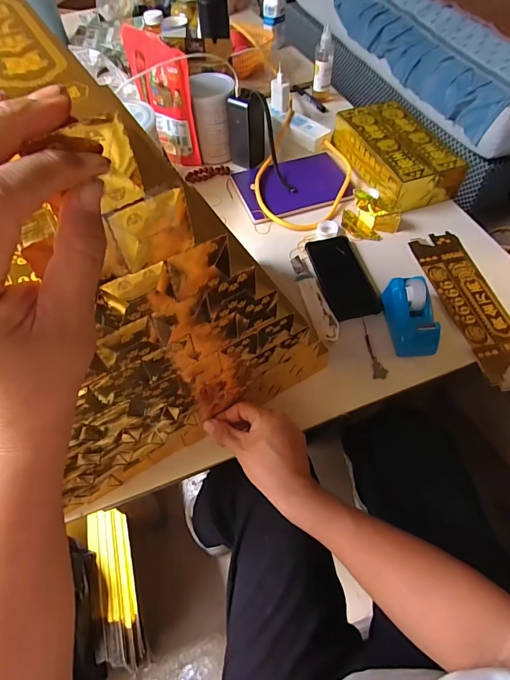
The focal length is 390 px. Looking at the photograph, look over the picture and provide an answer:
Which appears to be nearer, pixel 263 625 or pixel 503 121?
pixel 263 625

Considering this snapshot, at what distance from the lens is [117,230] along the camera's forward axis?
0.660ft

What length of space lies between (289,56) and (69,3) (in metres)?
1.091

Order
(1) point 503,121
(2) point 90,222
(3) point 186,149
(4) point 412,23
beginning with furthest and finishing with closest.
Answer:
(4) point 412,23
(1) point 503,121
(3) point 186,149
(2) point 90,222

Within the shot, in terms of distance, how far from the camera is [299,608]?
1.467 feet

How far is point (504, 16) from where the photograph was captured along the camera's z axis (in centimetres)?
142.9

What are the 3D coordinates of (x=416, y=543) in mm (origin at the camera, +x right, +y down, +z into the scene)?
(151, 191, 361)

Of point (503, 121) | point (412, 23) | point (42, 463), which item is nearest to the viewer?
point (42, 463)

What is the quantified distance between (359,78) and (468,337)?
1.703 meters

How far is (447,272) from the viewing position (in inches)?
24.73

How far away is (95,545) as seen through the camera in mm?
736

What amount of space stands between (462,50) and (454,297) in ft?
3.806

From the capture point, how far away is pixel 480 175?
1.245 metres

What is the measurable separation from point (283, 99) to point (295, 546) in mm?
867

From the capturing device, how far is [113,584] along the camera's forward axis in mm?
702

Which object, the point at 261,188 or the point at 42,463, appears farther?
the point at 261,188

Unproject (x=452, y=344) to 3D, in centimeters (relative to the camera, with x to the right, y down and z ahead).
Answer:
(28.2, 0.7, 55.0)

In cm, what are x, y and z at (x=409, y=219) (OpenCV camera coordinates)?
(28.2, -21.9, 70.5)

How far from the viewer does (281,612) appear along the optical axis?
44.7 cm

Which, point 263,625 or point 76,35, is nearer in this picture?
point 263,625

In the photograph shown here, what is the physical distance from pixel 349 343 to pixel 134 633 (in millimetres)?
615

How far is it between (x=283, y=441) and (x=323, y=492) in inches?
2.48

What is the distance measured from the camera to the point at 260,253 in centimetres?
68.0
